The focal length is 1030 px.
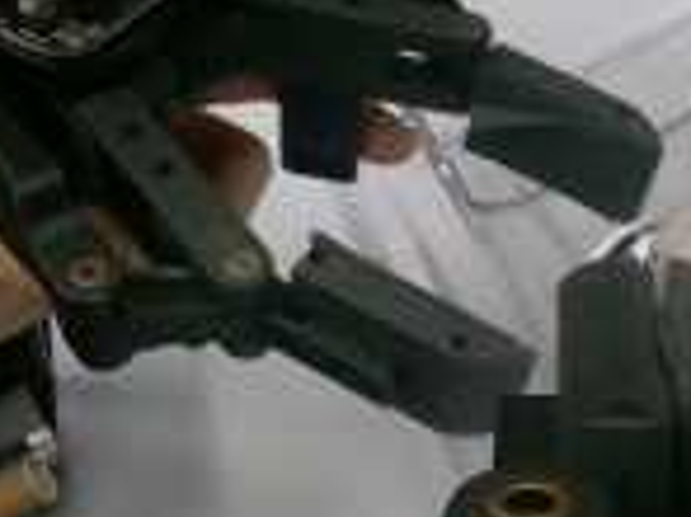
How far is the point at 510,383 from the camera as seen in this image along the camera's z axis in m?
0.157

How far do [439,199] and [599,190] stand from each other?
18.6cm

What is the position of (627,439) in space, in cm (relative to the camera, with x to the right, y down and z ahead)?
(2.3, 1.5, 7.9)

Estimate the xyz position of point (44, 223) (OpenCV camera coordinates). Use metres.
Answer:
(-0.044, -0.005, 0.169)

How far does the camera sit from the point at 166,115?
211 mm

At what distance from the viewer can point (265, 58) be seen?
0.710 ft

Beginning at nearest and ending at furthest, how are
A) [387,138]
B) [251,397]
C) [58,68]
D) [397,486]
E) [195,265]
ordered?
[195,265], [58,68], [387,138], [397,486], [251,397]

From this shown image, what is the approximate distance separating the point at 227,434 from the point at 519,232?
0.138 meters

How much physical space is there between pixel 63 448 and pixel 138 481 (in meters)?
0.041

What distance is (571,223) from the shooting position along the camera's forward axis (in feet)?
0.836

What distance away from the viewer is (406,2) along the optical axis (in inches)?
8.25

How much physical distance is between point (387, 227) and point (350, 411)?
84 millimetres

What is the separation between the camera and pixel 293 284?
164 millimetres

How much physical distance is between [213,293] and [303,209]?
10.15 inches

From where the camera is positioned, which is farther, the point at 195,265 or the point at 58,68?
the point at 58,68

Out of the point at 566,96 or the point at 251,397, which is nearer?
the point at 566,96

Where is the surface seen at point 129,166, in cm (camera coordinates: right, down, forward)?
(-3.3, -1.4, 17.7)

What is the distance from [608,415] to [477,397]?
0.078m

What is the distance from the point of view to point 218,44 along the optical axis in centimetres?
21.0

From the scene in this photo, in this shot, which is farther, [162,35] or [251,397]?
[251,397]

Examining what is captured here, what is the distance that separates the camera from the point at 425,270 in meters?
0.363

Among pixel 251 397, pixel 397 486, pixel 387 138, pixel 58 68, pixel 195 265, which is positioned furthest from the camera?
pixel 251 397

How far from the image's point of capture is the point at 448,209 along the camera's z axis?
0.381 m
